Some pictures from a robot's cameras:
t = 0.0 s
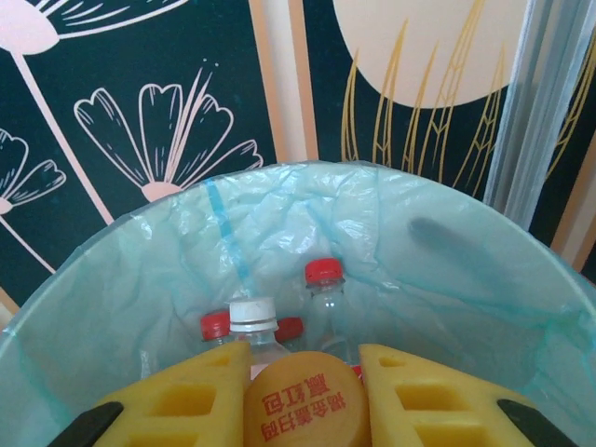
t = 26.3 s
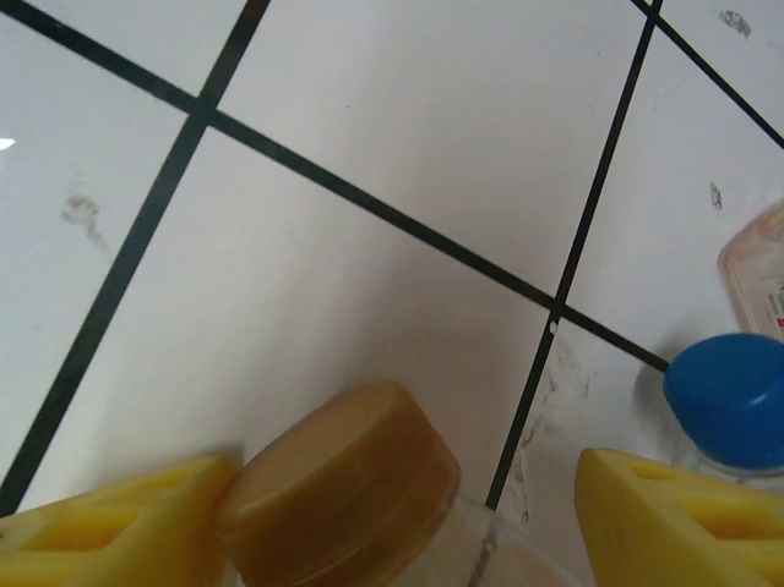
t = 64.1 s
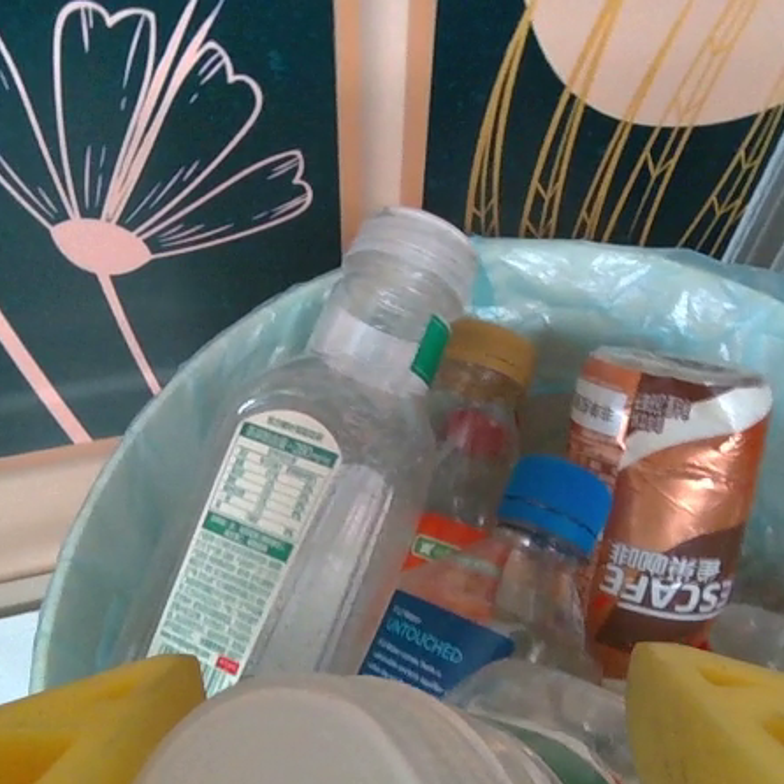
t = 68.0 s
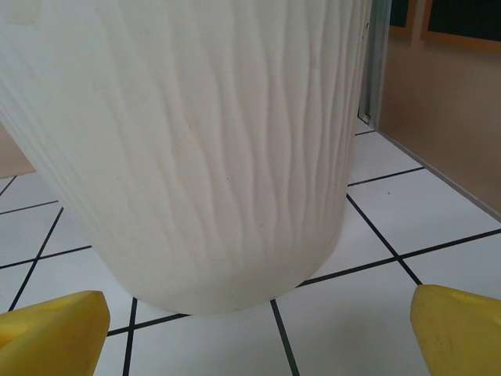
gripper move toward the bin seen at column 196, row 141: 2.5 centimetres to the left; 3.2 centimetres up; 6.0 centimetres forward
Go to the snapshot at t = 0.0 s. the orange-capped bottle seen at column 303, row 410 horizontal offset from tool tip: 0.1 centimetres to the left
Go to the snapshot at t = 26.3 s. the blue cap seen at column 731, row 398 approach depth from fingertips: 2.2 centimetres
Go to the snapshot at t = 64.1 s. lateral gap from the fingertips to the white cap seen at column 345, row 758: 0.7 centimetres to the left
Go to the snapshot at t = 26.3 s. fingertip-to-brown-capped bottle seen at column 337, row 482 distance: 2.7 centimetres
